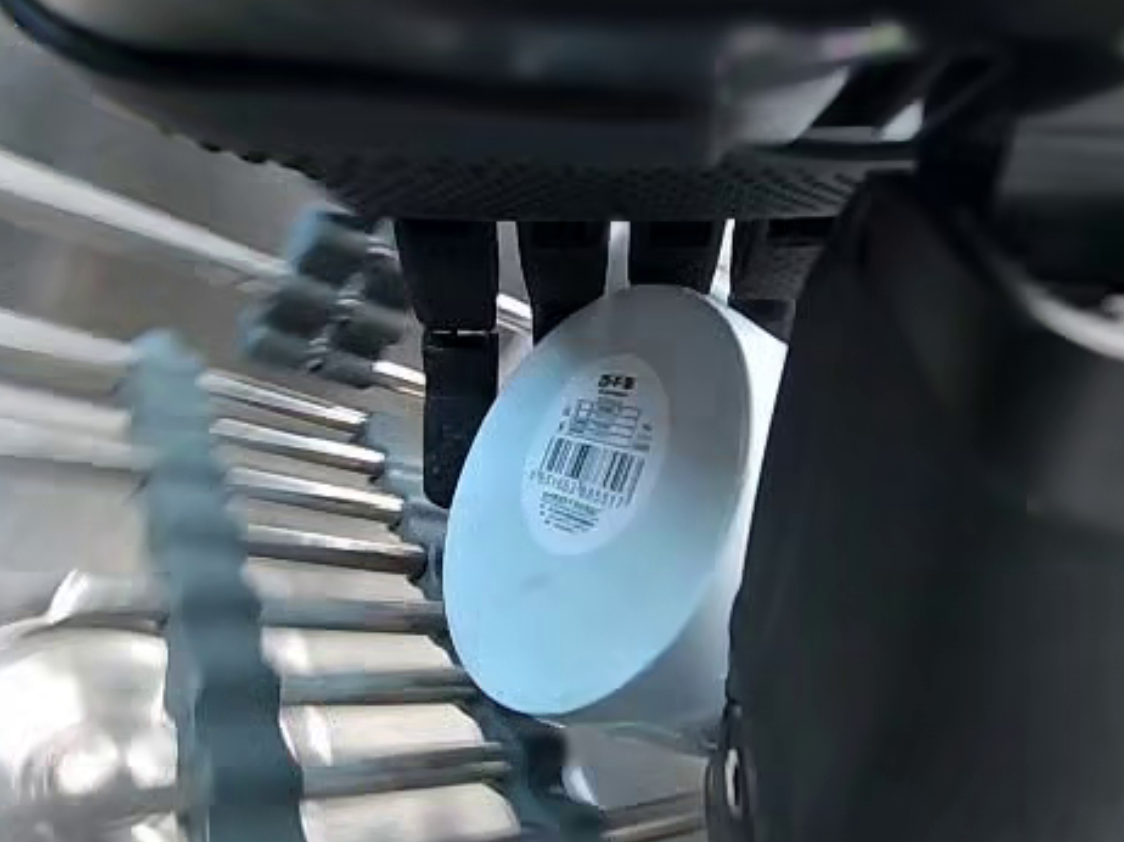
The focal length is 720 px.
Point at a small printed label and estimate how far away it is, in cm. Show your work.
Position in the image: (599, 448)
Endpoints: (553, 552), (640, 361)
Size in the image = √((640 − 553)² + (552 − 361)²) = 210 px
Actual size ≈ 3.1 cm
Depth = focal length × actual size / size in the image = 720 × 3.1 / 210 = 10.6 cm
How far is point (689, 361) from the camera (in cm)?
10.1
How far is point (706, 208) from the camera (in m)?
0.082
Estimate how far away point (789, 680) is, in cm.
6.2
